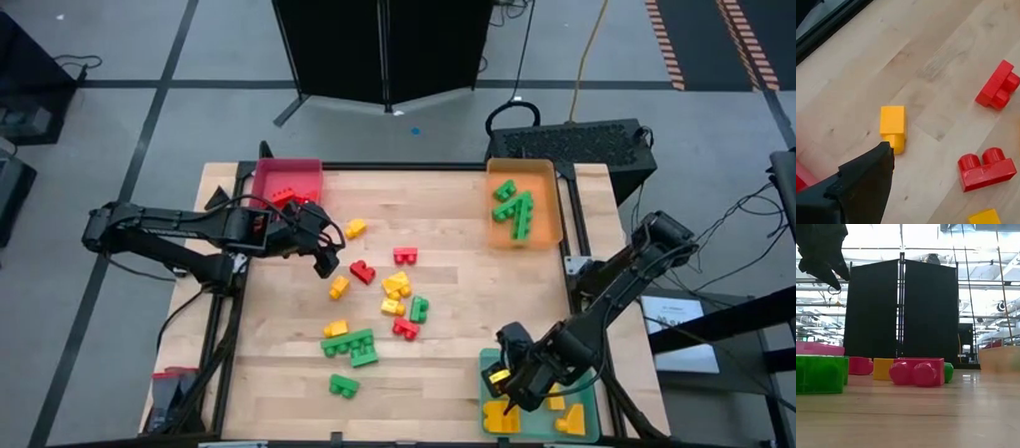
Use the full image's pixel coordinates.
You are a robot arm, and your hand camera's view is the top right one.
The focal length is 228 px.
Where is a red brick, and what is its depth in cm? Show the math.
Location: (987, 168)
Opposite edges: (959, 175), (1012, 160)
Apparent size = √((1012 − 959)² + (175 − 160)²) = 55 px
True size ≈ 6.5 cm
Depth = focal length × true size / apparent size = 228 × 6.5 / 55 = 26.9 cm
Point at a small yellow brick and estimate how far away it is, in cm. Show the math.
Location: (893, 125)
Opposite edges: (880, 130), (906, 130)
Apparent size = 906 − 880 = 26 px
True size ≈ 3.3 cm
Depth = focal length × true size / apparent size = 228 × 3.3 / 26 = 28.9 cm
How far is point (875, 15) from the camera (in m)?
0.398
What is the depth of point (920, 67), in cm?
35.7
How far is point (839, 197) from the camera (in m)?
0.061
